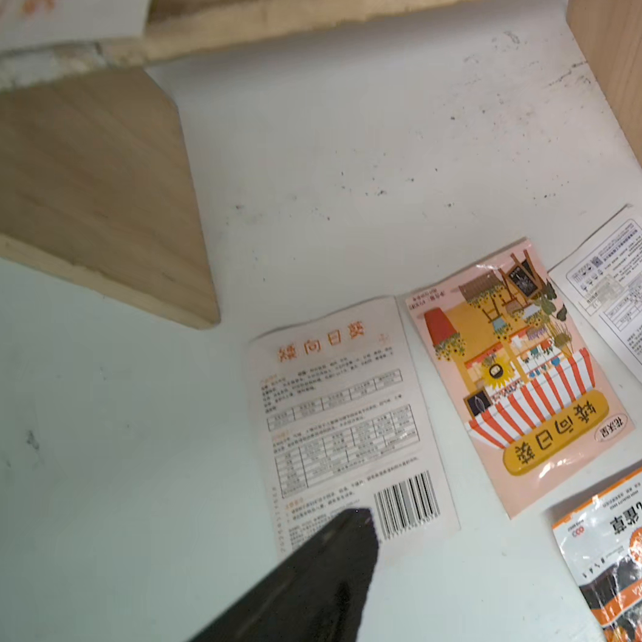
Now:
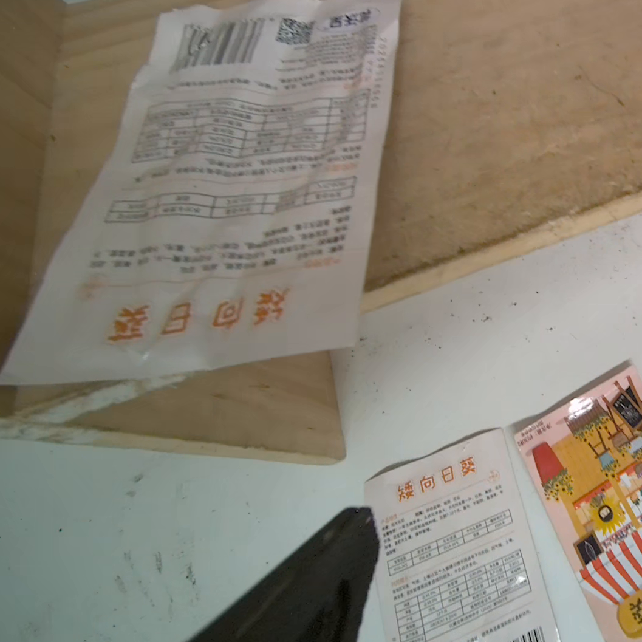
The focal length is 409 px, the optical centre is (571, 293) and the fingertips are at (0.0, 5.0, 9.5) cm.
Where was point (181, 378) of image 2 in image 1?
out of view
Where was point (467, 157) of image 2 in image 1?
out of view
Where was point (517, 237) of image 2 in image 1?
out of view
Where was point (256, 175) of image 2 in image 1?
out of view
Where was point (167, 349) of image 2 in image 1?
out of view
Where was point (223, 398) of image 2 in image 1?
[37, 204]
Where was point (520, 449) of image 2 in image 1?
[412, 313]
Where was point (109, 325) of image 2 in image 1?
out of view
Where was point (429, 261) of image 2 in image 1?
out of view
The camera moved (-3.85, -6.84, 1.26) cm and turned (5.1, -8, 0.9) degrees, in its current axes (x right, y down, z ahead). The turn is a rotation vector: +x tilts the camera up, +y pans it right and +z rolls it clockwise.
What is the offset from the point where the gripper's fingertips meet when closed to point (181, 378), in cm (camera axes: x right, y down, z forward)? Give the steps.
Same point in image 1: out of view, so can't triangulate
Estimated depth ≈ 13.1 cm
Right of the camera = (x - centre x) × depth / focal length = (181 - 571) × 13.1 / 409 = -12.5 cm
Down from the camera = (y - centre y) × depth / focal length = (378 - 293) × 13.1 / 409 = 2.7 cm
From the fingertips = (right, down, depth) - fingertips = (-12.5, 2.7, 13.1) - (0.0, 5.0, 9.5) = (-12.5, -2.3, 3.6) cm
Between the fingers? no
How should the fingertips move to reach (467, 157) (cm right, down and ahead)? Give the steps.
Same point in image 1: out of view, so can't triangulate
Estimated depth ≈ 16.3 cm
Right of the camera ≈ -4.1 cm
Down from the camera ≈ -5.1 cm
From the fingertips = (right, down, depth) - fingertips = (-4.1, -5.1, 16.3) - (0.0, 5.0, 9.5) = (-4.1, -10.1, 6.8) cm
Between the fingers? no
